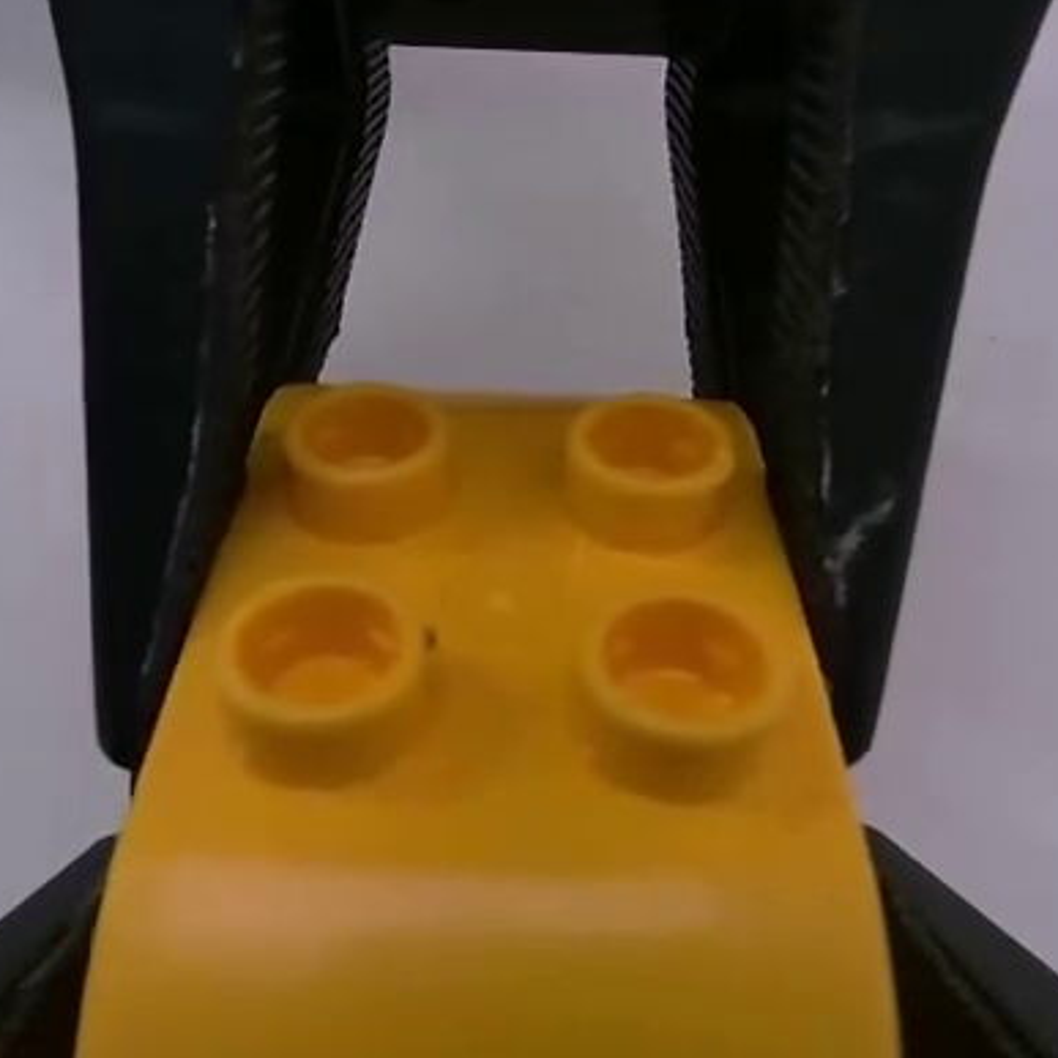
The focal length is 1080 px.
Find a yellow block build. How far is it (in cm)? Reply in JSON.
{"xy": [493, 859], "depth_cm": 4.7}
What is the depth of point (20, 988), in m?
0.063
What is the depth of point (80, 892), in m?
0.071
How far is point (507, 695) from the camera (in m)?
0.055
